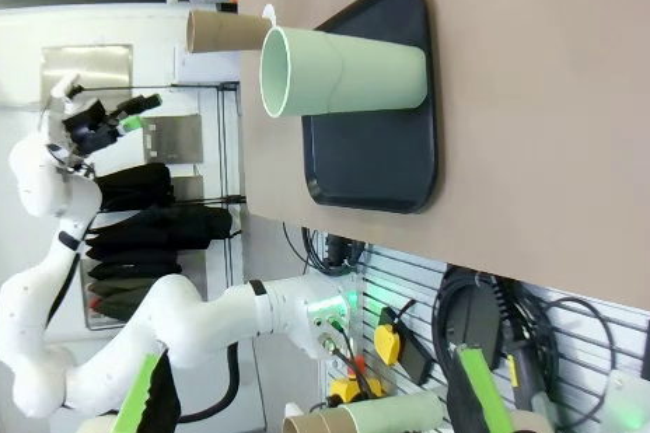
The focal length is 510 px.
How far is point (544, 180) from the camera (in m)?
0.370
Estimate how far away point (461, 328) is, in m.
0.685
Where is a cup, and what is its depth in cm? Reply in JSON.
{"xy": [314, 72], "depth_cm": 44.0}
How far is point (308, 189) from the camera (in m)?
0.833
